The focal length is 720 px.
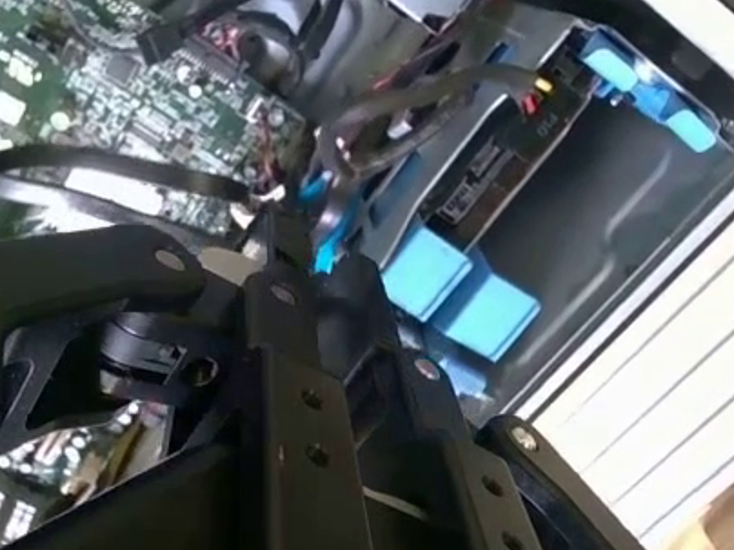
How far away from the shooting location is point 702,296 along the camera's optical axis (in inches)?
17.21

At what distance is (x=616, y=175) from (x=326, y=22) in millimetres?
121

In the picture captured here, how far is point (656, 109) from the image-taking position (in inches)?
9.25

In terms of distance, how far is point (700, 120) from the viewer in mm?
218

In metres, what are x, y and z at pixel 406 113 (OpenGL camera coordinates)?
(0.013, 0.058, -0.265)

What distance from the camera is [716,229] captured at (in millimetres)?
226

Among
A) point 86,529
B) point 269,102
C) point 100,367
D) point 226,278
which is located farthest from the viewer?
point 269,102

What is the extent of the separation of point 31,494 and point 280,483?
1.305 feet

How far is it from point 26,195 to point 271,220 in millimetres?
83

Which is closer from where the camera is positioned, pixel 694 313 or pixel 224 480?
pixel 224 480

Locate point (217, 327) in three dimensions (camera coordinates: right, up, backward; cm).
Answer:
(-2.3, -0.8, -10.7)

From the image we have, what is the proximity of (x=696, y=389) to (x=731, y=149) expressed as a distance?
27.5cm

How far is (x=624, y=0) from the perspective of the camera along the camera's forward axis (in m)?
0.214

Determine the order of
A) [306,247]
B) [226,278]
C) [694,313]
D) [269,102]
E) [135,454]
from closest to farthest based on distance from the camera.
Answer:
[226,278] < [306,247] < [269,102] < [135,454] < [694,313]

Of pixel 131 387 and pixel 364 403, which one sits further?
pixel 364 403

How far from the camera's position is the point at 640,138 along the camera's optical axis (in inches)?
11.01

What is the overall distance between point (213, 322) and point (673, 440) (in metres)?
0.446

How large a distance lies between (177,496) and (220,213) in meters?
0.289

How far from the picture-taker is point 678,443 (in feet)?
1.592

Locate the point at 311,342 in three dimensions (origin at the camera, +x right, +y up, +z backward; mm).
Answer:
(-9, -10, -108)

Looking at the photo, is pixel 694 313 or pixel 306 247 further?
pixel 694 313

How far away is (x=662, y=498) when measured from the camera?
50.6cm

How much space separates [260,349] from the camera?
3.84 inches
